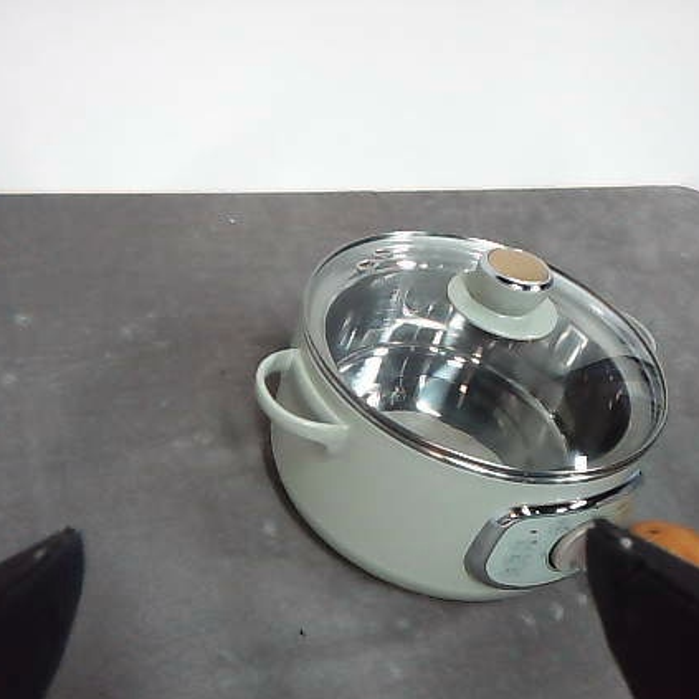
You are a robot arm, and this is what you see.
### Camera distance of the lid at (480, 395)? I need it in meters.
roughly 0.574 m

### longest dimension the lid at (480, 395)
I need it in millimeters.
roughly 237 mm

